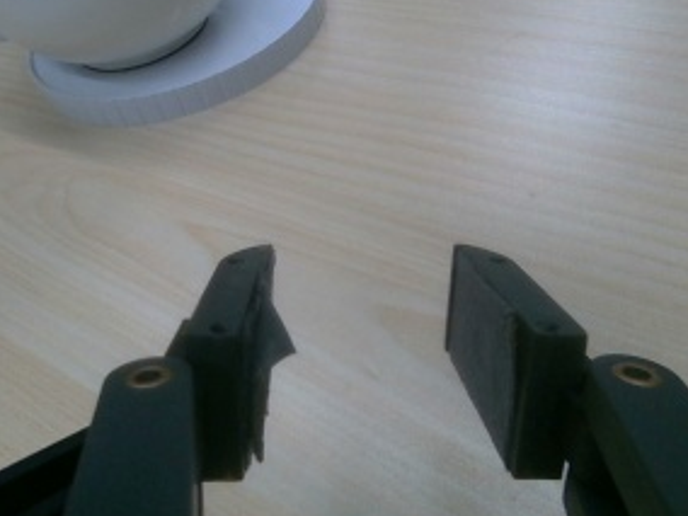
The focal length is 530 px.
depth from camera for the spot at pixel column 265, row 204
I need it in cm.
Approx. 20.0cm.
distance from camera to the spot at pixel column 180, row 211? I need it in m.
Approx. 0.204m.
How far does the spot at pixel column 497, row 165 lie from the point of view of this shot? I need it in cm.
Approx. 19.4cm.
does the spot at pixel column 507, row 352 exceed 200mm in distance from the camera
No.
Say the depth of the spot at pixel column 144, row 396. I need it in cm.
Approx. 6.3cm.
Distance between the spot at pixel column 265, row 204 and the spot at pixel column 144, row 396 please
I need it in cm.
Approx. 14.2cm.
